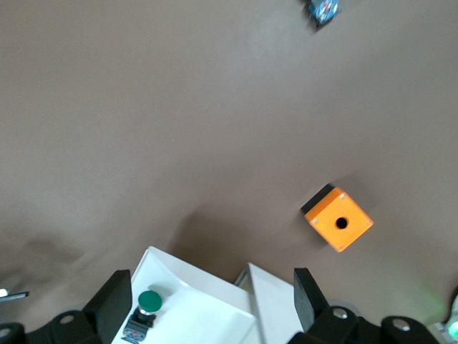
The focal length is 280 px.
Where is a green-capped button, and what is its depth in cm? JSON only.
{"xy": [150, 301], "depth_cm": 42.1}
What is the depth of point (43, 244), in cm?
50.7
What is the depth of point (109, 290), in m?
0.12
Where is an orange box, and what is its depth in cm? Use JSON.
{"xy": [334, 215], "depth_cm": 44.1}
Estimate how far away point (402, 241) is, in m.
0.53
